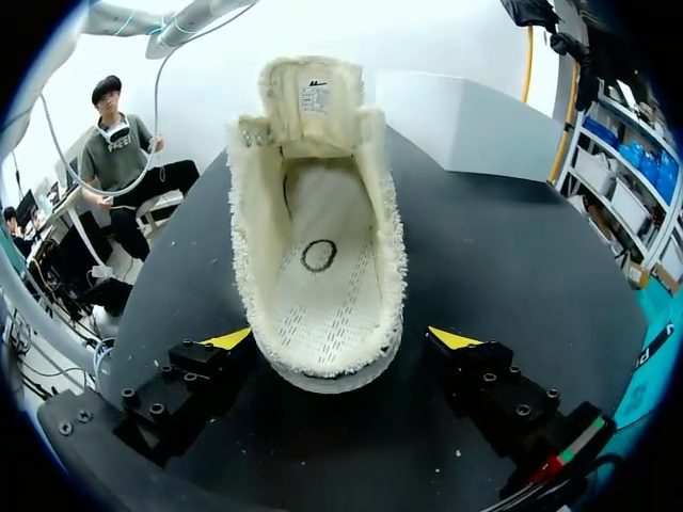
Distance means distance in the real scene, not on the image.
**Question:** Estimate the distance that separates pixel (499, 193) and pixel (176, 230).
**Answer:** About 406 millimetres.

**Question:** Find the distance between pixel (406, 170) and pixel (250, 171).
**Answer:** That's roughly 224 millimetres.

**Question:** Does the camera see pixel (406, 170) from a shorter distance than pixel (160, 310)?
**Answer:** nope

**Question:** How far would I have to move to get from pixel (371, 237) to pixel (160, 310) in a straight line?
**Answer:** I get 175 millimetres.

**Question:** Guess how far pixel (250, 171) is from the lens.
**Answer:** Pixel (250, 171) sits about 113 millimetres away.

